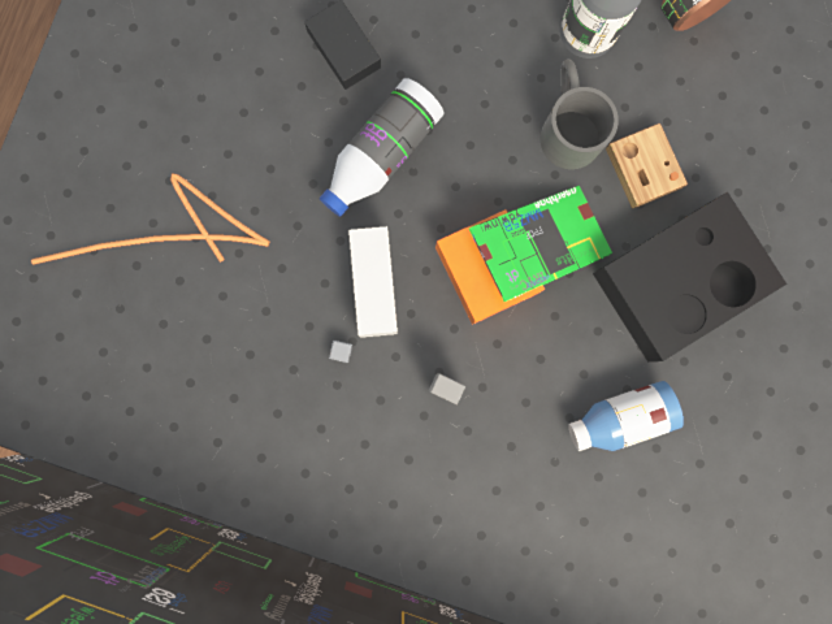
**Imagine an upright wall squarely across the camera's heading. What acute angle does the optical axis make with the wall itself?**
5 degrees.

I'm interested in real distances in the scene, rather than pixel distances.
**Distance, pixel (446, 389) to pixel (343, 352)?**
12.4cm.

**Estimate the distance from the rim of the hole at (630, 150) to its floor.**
1.0cm.

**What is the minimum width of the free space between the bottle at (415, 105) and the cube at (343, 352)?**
13.4cm.

